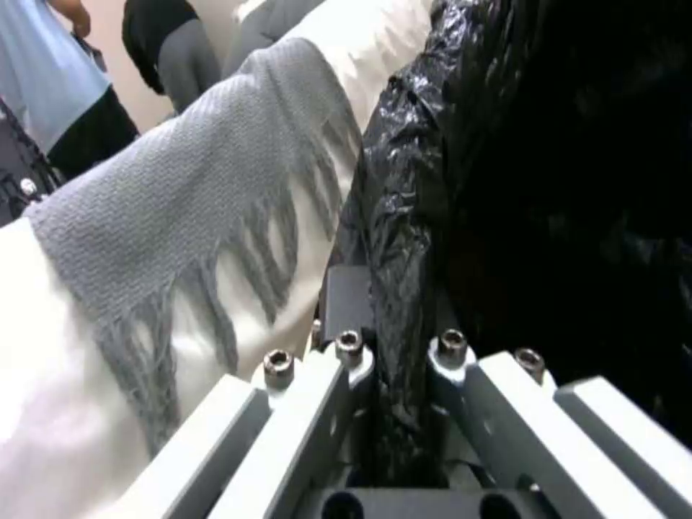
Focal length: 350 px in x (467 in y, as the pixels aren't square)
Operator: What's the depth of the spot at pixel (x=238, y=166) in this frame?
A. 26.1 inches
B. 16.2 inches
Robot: B
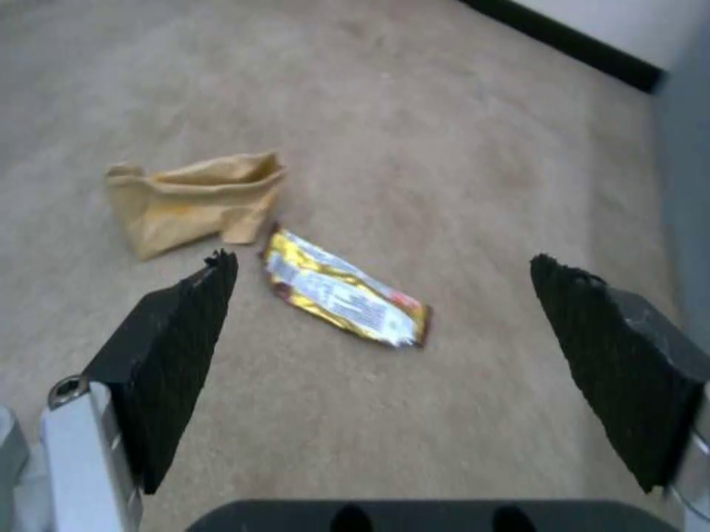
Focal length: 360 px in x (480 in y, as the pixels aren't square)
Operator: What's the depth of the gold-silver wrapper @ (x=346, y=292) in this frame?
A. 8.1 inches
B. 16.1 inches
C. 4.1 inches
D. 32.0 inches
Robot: B
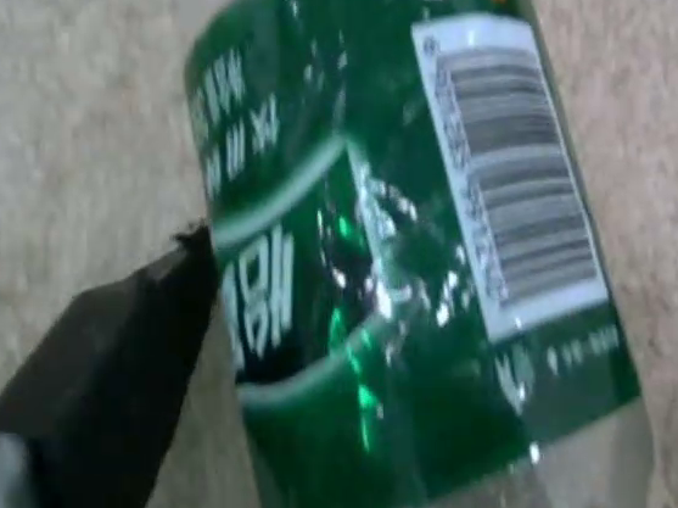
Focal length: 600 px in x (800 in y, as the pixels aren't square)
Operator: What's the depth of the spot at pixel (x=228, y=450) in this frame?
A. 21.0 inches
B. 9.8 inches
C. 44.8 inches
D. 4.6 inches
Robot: D
